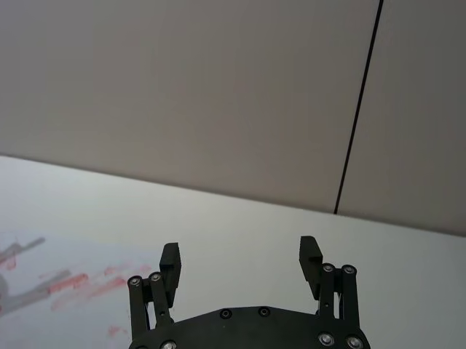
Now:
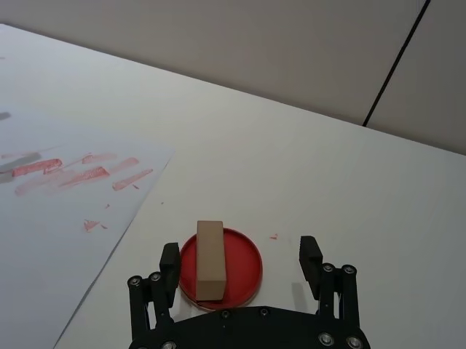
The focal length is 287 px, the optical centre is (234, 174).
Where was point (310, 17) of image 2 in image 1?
[275, 139]
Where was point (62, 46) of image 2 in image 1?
[83, 176]
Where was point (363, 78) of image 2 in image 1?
[325, 177]
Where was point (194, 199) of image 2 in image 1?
[197, 297]
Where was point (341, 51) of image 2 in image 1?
[304, 160]
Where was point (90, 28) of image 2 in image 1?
[105, 159]
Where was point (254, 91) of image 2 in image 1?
[241, 195]
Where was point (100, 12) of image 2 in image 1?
[114, 147]
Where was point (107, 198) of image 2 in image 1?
[126, 304]
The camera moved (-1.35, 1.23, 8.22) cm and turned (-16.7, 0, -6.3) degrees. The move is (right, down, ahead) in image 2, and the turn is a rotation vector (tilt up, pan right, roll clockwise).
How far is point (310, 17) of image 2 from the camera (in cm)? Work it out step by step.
Match in image 1: (275, 139)
Lens distortion: small
With the camera's turn undone = (275, 139) rotated by (16.7, 0, 6.3) degrees = (287, 54)
Parallax in y = 54 - 17 = 37 px
Pixels from centre = 54 - 174 = -120 px
Depth = (focal length * move down - pixels from centre * move ahead) / parallax = (287 * 1.23 - (-120) * 8.22) / 37 = (353.01 - (-986.4)) / 37 = 1339.41 / 37 = 36.2 cm
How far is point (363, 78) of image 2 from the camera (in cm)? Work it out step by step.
Match in image 1: (325, 177)
Lens distortion: small
With the camera's turn undone = (325, 177) rotated by (16.7, 0, 6.3) degrees = (332, 102)
Parallax in x = 332 - 363 = -31 px
Pixels from centre = 332 - 234 = 98 px
Depth = (focal length * move right - pixels from centre * move ahead) / parallax = (287 * (-1.35) - 98 * 8.22) / (-31) = (-387.45 - 805.56) / (-31) = -1193.01 / (-31) = 38.5 cm
